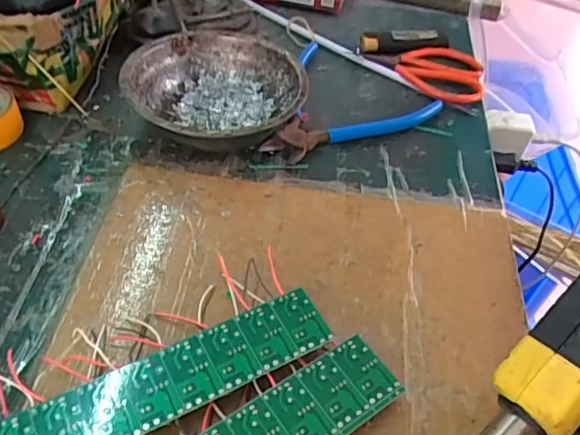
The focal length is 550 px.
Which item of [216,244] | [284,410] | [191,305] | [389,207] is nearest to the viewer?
[284,410]

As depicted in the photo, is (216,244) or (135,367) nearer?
(135,367)

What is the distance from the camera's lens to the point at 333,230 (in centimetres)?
35.5

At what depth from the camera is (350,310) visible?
12.47 inches

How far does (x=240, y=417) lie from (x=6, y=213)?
20.5cm

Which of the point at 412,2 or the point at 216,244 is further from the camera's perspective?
the point at 412,2

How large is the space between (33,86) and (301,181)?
7.97 inches

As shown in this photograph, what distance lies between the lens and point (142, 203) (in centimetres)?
35.7

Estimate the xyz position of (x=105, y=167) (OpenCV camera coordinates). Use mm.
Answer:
(-125, -34, 383)

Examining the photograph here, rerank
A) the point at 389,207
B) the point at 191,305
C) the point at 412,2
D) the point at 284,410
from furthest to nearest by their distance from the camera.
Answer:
the point at 412,2 > the point at 389,207 > the point at 191,305 > the point at 284,410

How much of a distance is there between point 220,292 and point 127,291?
0.052 m

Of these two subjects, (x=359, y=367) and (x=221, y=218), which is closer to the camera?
(x=359, y=367)

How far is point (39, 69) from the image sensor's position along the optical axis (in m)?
0.391

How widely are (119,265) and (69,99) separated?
0.493 feet

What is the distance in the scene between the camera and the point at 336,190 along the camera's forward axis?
1.265 feet

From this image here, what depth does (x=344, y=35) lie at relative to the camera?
0.518 m

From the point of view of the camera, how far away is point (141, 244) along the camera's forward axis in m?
0.337

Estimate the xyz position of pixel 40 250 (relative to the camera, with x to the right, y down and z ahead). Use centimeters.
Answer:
(-14.8, 2.0, 33.3)

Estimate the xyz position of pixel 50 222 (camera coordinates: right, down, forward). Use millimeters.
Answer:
(-148, 3, 347)

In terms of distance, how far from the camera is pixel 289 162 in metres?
0.403

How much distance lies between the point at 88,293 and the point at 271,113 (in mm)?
196

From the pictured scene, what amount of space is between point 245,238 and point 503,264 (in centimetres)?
16.4

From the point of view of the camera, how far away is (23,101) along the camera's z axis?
417 millimetres
